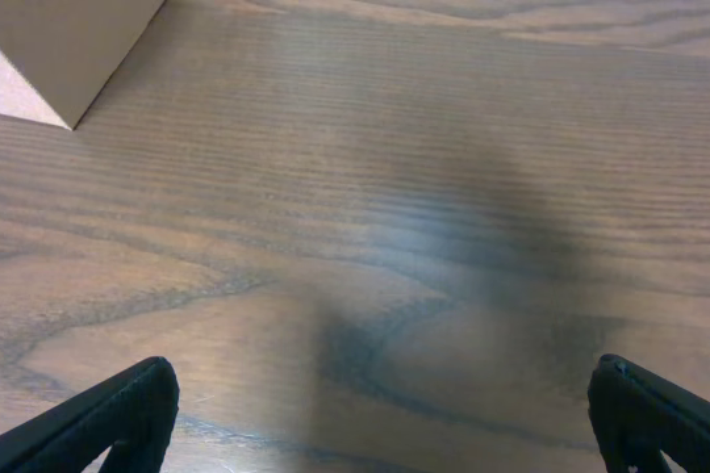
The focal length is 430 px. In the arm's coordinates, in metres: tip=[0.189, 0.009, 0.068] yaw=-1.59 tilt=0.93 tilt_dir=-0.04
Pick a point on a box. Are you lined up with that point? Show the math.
Box: at (45, 46)
Going straight down, the gripper lands at: (371, 423)
Offset right in the picture ≈ -0.156 m
Offset up in the picture ≈ 0.155 m
Picture right, in the arm's axes = (cos(yaw), sin(yaw)) = (cos(-1.59), sin(-1.59)) = (-0.019, -1.000)
Picture up, in the arm's axes = (-sin(yaw), cos(yaw)) = (1.000, -0.019)
Move = offset right * picture right + offset up * picture up = -0.156 * (-0.019, -1.000) + 0.155 * (1.000, -0.019) = (0.158, 0.153) m
Goal = tip + move = (0.189, 0.009) + (0.158, 0.153) = (0.347, 0.162) m
Distance to move = sqrt(0.158^2 + 0.153^2) = 0.220 m
Lined up (within 0.02 m)? 0.220 >= 0.02, so no
